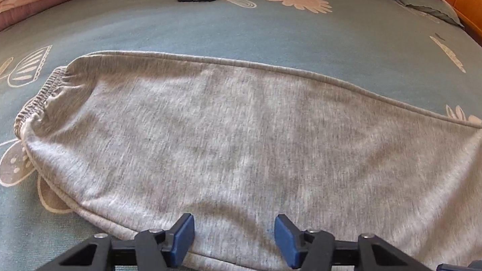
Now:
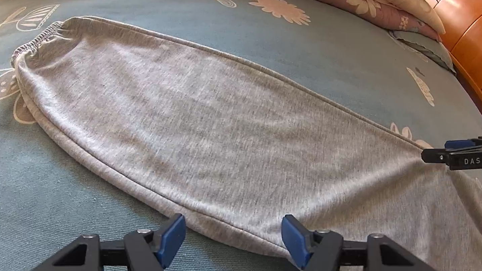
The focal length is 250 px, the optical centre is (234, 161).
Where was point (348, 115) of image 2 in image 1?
[414, 110]
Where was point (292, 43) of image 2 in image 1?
[331, 37]
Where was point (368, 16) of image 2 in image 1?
out of view
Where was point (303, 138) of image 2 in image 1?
[391, 152]
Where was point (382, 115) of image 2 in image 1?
[436, 100]
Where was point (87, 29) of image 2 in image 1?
[100, 68]
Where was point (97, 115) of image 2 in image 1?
[161, 184]
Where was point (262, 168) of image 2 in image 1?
[370, 200]
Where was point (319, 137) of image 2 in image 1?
[403, 145]
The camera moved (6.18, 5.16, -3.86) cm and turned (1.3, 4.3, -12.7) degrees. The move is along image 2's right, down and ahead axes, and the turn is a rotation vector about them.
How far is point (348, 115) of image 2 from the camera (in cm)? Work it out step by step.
Same point in image 1: (414, 110)
Lens distortion: too large to triangulate
Depth ≈ 30.2 cm
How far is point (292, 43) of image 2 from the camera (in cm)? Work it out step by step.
Same point in image 1: (331, 37)
Lens distortion: too large to triangulate
Depth ≈ 37.8 cm
